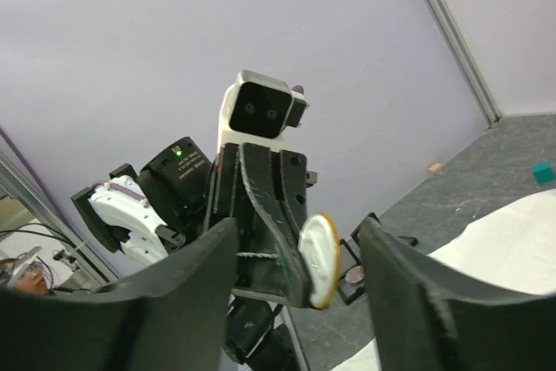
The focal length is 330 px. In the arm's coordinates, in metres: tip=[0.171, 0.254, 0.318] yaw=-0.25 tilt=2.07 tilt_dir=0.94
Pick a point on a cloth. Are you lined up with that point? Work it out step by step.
Cloth: at (550, 243)
Going straight down, the gripper lands at: (316, 249)
Error right in the picture ≈ 0.194 m
Error up in the picture ≈ 0.251 m
Picture right, in the arm's axes = (cos(yaw), sin(yaw)) = (cos(-0.25), sin(-0.25)) = (0.969, -0.247)
Picture up, in the arm's axes = (-sin(yaw), cos(yaw)) = (0.247, 0.969)
Move = error right × picture right + error up × picture up = 0.194 × (0.969, -0.247) + 0.251 × (0.247, 0.969) = (0.250, 0.195) m
Goal = tip + move = (0.171, 0.254) + (0.250, 0.195) = (0.421, 0.449) m
Distance to move = √(0.250² + 0.195²) = 0.317 m
Lined up (within 0.02 m)? 0.317 ≥ 0.02, so no
